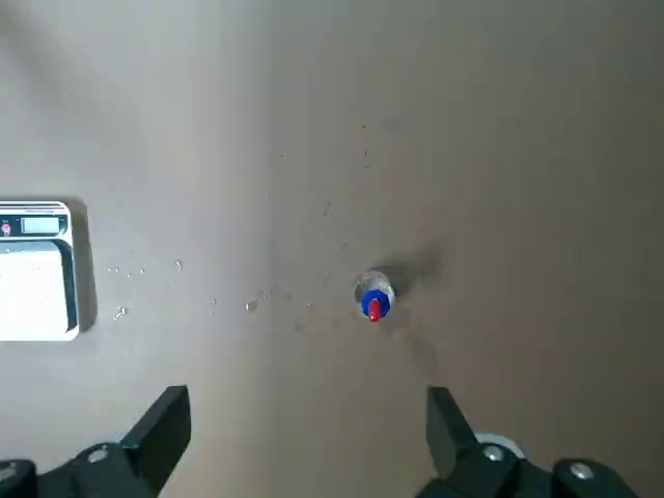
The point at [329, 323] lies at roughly 24 inches from the camera.
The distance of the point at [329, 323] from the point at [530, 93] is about 17 inches.
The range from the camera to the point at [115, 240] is 23 inches.
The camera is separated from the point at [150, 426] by 4 inches.
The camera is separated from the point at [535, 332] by 23 inches.
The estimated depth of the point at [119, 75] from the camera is 22 inches.
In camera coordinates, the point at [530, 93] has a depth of 22 inches.
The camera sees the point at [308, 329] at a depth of 24 inches.
